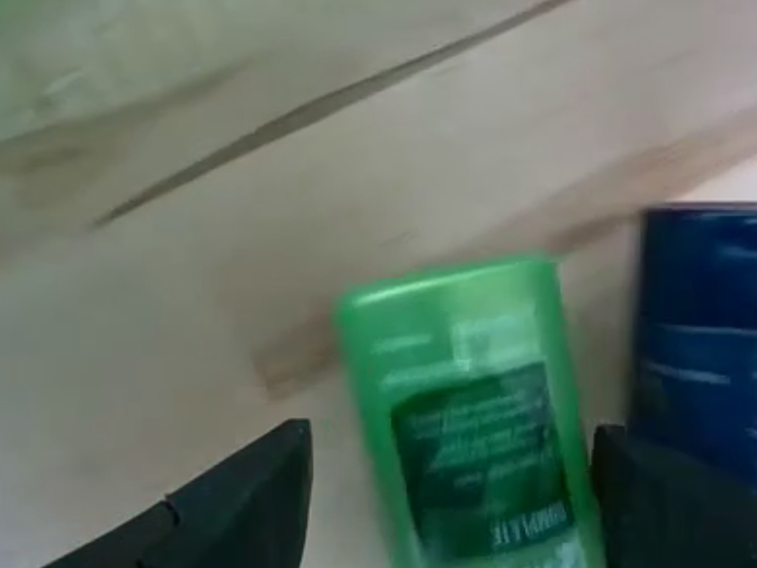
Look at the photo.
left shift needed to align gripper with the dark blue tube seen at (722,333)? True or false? false
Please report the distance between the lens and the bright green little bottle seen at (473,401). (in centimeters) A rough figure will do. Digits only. 10
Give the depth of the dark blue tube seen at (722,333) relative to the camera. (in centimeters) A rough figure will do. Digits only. 10
